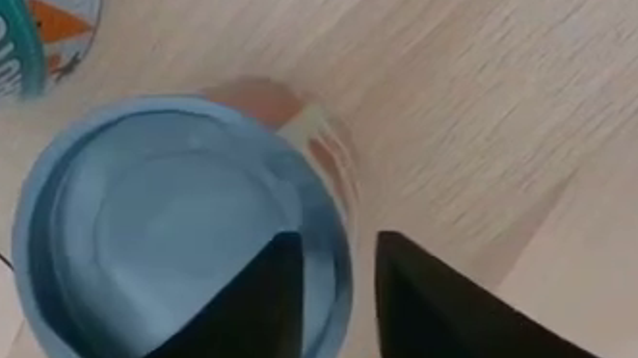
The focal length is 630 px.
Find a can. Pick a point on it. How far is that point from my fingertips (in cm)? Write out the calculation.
Where the fingertips would meet: at (335, 256), depth ≈ 11.0 cm
Can: at (170, 181), depth ≈ 11.9 cm
Ahead = object depth - fingertip depth = 11.9 - 11.0 = 0.9 cm
Right of the fingertips ≈ -3.0 cm
Down from the fingertips ≈ -1.3 cm
Distance = √(ahead² + right² + down²) = √(0.9² + (-3.0)² + (-1.3)²) = 3.4 cm
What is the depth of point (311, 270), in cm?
11.1
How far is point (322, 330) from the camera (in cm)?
11.1
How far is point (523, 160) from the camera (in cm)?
15.4
